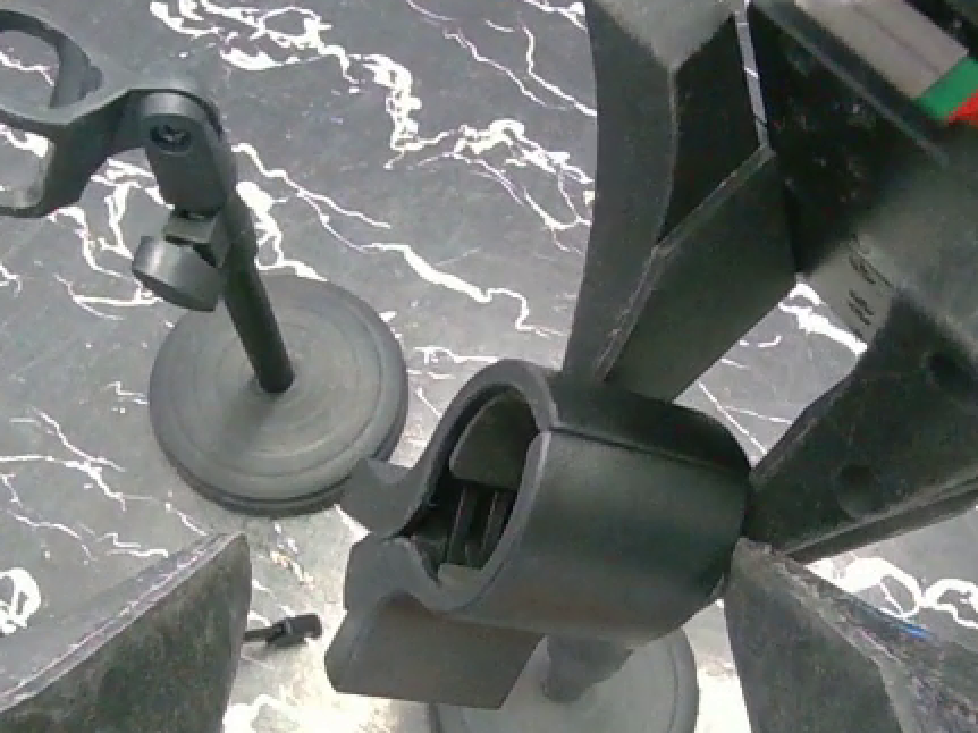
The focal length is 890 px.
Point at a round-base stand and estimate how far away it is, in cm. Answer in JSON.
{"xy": [257, 452], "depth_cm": 38.2}
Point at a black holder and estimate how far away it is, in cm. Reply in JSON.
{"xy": [268, 407], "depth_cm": 38.8}
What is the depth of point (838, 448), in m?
0.127
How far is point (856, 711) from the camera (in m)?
0.097
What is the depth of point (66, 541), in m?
0.379
